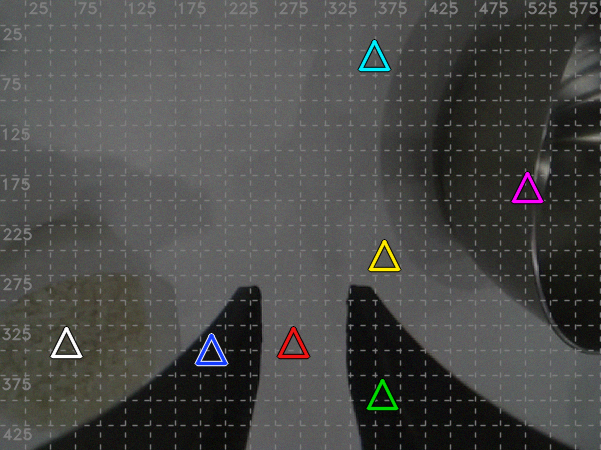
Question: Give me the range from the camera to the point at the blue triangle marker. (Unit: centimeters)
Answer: 8.9 cm

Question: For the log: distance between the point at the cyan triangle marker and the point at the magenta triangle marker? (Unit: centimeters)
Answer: 10.8 cm

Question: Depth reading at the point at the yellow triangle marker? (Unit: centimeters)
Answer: 29.8 cm

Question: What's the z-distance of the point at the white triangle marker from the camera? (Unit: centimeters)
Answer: 16.6 cm

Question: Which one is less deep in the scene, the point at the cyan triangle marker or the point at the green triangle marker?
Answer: the point at the green triangle marker

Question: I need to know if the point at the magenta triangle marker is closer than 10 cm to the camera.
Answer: no

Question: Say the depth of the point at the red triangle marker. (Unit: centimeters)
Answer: 27.5 cm

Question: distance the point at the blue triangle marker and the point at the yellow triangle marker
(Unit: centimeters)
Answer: 21.9 cm

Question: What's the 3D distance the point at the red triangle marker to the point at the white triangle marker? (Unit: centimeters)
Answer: 13.5 cm

